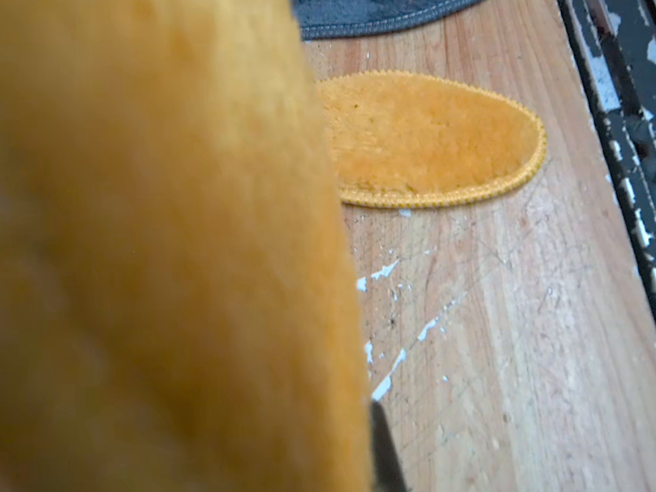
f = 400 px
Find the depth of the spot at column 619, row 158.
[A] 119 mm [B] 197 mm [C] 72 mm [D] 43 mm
[B] 197 mm
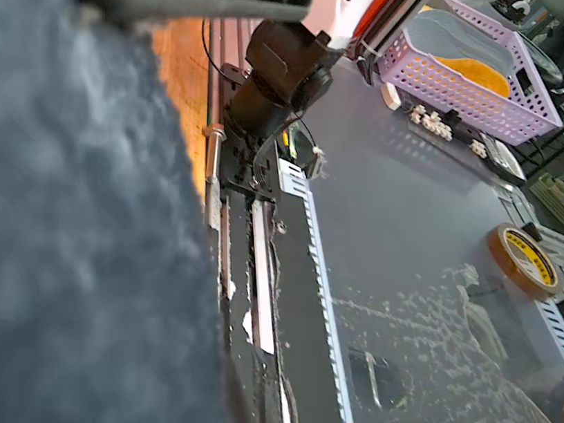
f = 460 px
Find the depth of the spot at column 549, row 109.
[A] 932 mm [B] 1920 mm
[A] 932 mm
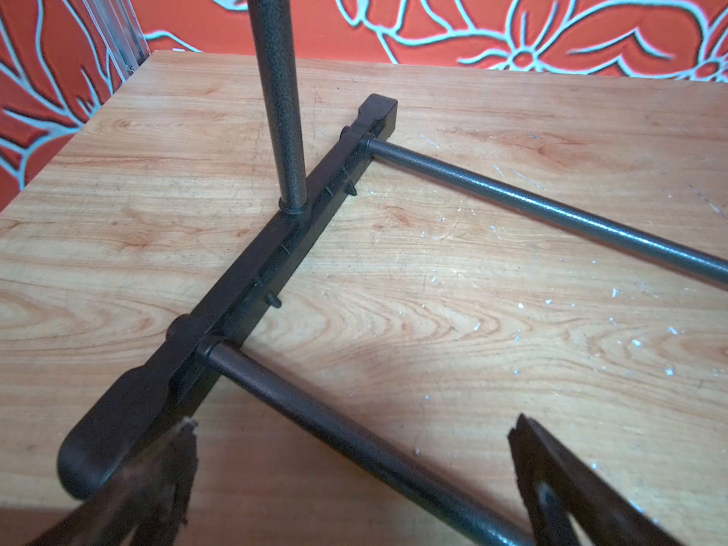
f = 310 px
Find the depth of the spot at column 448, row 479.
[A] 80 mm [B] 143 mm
[B] 143 mm
